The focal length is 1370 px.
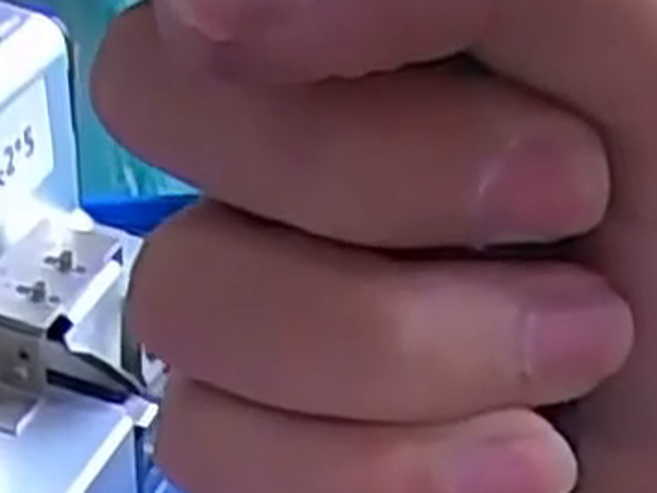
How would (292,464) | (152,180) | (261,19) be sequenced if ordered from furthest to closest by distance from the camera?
(152,180), (292,464), (261,19)

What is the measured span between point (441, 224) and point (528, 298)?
1.2cm

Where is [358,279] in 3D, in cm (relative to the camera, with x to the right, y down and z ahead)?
(0.3, 0.3, 13.1)

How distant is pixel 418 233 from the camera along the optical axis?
132mm

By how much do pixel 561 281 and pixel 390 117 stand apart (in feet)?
0.086

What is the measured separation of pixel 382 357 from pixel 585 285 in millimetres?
23

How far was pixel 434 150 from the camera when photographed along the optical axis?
0.128m

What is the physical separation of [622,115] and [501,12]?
0.057 ft

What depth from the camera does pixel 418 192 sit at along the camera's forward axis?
0.129m

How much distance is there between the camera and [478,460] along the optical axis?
135 millimetres

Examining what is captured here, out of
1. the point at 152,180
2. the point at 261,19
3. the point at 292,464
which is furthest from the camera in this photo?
the point at 152,180

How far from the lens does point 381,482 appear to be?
134 millimetres

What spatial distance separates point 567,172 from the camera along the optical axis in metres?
0.132

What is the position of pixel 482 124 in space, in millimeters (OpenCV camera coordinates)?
(14, -11, 129)

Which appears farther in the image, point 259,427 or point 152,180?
point 152,180

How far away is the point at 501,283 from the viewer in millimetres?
135

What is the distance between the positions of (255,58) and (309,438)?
4.0 cm

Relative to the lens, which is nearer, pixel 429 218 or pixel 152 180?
pixel 429 218

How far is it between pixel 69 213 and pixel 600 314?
0.955ft

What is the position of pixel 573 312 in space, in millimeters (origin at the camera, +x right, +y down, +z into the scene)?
(24, 7, 137)

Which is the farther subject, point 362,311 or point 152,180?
point 152,180

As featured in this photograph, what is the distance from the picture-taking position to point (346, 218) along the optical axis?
0.130 m

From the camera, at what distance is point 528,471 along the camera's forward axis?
0.136 metres
